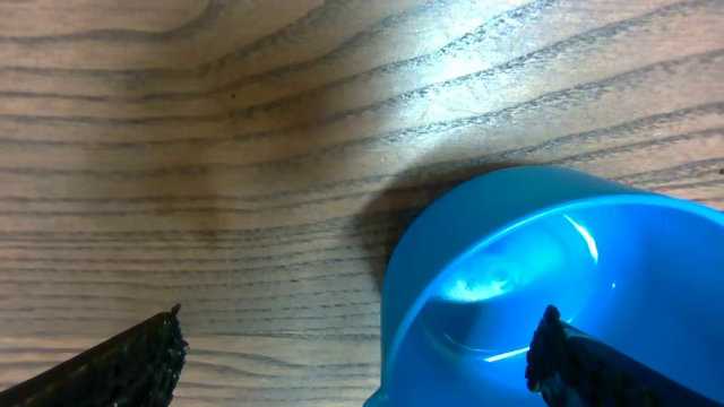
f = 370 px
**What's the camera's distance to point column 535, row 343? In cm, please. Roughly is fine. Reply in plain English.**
Point column 535, row 343 sits 10 centimeters from the camera.

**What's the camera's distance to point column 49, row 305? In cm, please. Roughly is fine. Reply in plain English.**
Point column 49, row 305 sits 12 centimeters from the camera.

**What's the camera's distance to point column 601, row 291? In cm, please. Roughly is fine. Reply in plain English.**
Point column 601, row 291 sits 12 centimeters from the camera.

